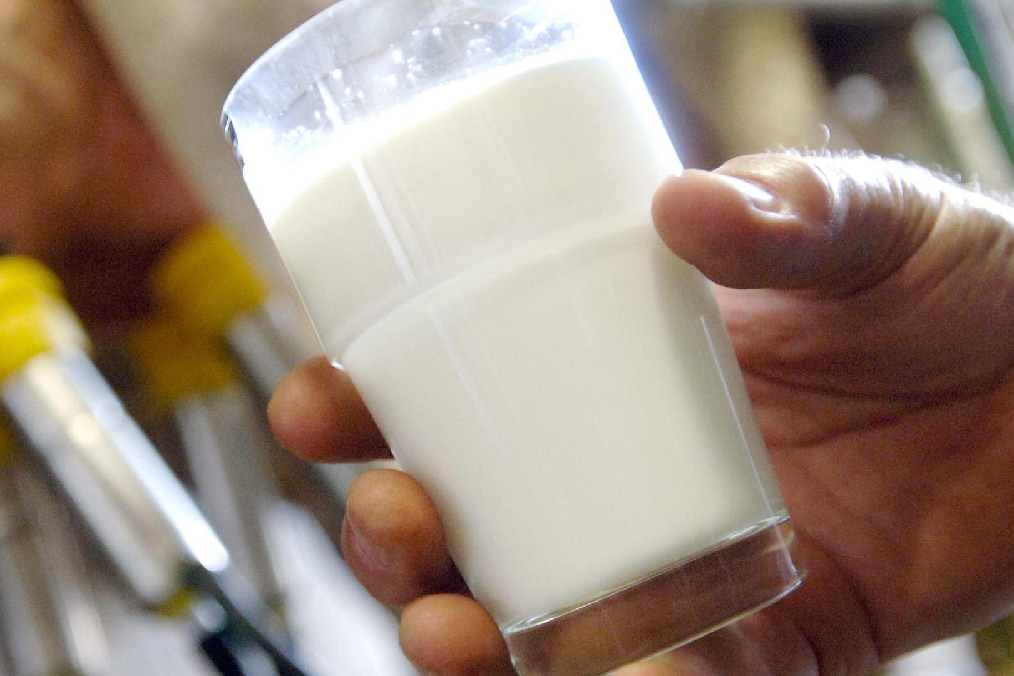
the white milk at column 529, row 330 max extent: 10 centimeters
the white milk at column 529, row 330 - width: 7 centimeters
the yellow object at column 207, row 281 physical width: 3 centimeters
range to the white milk at column 529, row 330: 26 centimeters
